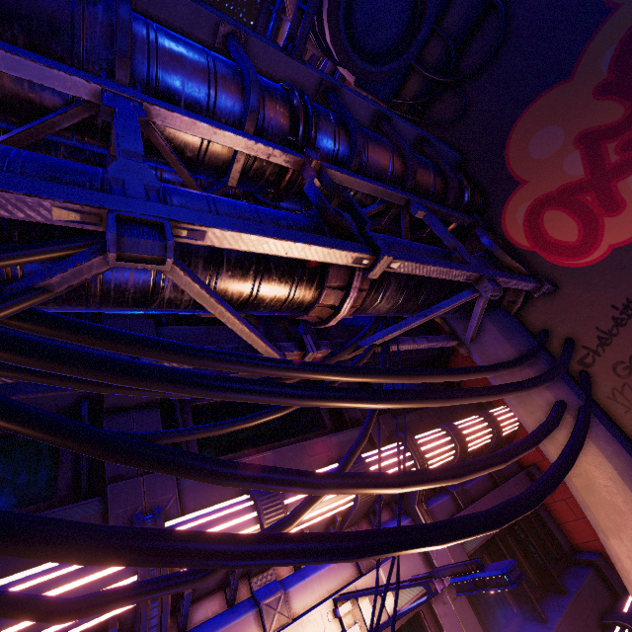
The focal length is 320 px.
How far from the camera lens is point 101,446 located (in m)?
2.09

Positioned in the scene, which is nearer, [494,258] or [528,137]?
[494,258]

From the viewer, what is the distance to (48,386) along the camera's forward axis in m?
4.96

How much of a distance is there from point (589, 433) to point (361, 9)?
9.98 m

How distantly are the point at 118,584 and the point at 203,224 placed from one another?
4.09 meters

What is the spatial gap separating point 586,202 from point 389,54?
5.84 m

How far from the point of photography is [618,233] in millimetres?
6387

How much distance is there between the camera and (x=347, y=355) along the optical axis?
16.1 ft

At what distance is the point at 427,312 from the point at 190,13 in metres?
5.74

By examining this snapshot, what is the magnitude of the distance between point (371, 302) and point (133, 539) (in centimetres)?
378

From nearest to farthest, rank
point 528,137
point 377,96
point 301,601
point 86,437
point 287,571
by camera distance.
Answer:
point 86,437
point 301,601
point 287,571
point 528,137
point 377,96

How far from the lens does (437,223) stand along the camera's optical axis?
580cm

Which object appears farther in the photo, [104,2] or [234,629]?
[234,629]

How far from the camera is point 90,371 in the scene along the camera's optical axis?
1964 mm

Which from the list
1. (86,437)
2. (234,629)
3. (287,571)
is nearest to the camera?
(86,437)

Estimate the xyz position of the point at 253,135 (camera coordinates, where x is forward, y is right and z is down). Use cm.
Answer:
(437, -87, -249)

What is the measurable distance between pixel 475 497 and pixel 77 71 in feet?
34.7

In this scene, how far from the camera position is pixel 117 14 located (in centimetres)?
335

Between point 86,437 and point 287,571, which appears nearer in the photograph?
point 86,437

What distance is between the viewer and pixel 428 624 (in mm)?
5754

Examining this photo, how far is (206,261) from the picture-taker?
3.09 metres

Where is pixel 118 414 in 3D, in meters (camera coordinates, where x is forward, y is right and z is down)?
(5.53, -3.46, 1.72)

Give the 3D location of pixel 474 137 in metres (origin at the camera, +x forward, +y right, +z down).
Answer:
(8.78, 4.40, -4.95)
